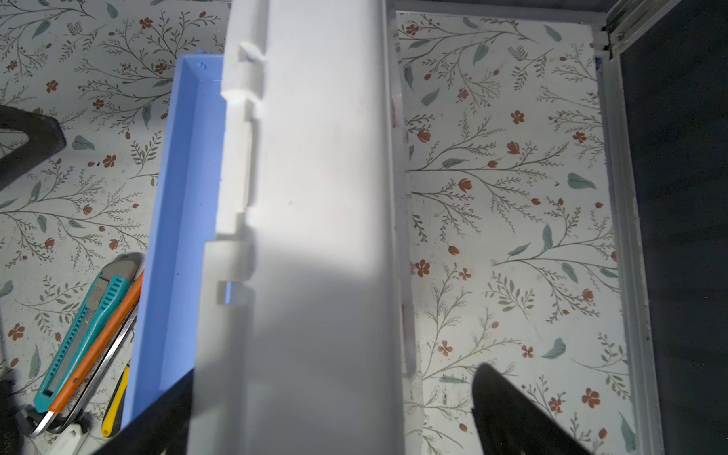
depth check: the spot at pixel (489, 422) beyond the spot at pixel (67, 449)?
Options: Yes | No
No

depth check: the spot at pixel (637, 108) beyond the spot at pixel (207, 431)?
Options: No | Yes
Yes

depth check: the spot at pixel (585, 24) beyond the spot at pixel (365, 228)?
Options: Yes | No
Yes

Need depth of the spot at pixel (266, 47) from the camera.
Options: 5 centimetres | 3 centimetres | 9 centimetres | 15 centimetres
9 centimetres

